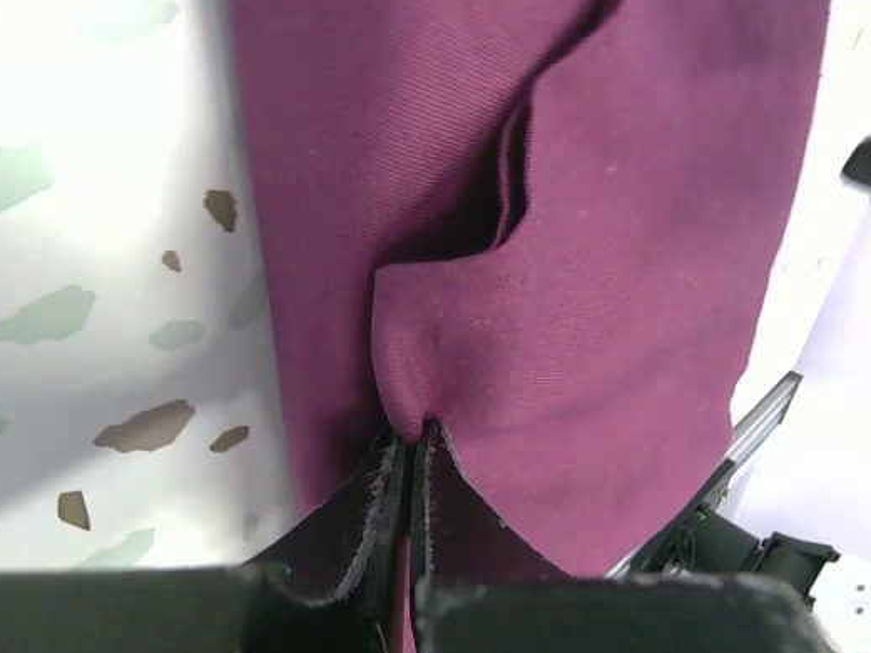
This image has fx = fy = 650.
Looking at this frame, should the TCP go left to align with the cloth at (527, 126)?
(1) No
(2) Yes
1

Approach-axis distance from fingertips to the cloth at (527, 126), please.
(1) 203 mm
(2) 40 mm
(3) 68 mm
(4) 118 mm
2

